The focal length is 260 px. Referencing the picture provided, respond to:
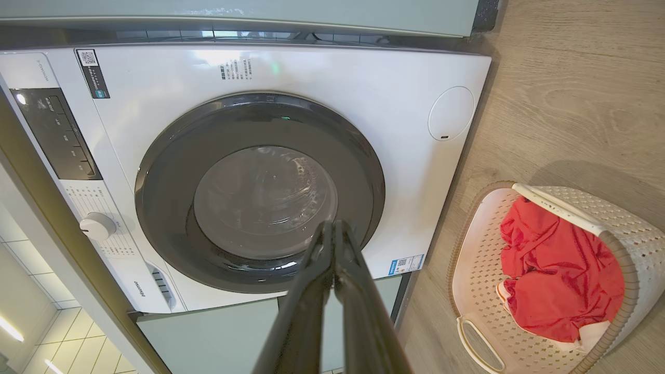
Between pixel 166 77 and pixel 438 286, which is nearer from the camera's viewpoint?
pixel 166 77

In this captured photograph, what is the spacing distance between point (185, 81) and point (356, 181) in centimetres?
35.0

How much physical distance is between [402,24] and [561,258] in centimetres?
45.2

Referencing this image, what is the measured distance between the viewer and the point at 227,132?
415 mm

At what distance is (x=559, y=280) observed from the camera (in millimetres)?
362

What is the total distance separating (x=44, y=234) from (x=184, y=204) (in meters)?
0.25

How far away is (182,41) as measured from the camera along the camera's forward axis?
394 mm

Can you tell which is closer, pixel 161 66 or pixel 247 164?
pixel 161 66

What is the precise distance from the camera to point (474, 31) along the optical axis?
0.48 meters

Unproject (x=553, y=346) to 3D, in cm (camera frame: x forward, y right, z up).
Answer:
(40.3, 36.8, -26.4)

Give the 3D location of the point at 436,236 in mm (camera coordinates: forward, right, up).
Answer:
(767, 317, -151)

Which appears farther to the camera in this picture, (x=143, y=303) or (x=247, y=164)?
(x=143, y=303)

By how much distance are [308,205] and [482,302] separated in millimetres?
404

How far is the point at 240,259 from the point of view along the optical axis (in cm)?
59.7

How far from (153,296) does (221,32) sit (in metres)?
0.61

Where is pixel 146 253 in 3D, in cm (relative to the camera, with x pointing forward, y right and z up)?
(54.1, -39.3, -14.3)

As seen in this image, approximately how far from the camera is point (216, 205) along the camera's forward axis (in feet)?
1.73

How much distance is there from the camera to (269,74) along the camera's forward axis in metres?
0.42

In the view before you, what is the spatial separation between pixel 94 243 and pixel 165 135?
31.0 cm

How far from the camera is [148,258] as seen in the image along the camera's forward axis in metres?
0.55

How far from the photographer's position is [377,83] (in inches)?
18.53

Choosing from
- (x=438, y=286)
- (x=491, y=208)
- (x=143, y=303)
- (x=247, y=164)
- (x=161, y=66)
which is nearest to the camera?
(x=161, y=66)

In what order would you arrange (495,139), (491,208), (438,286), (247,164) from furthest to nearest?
(438,286)
(495,139)
(247,164)
(491,208)
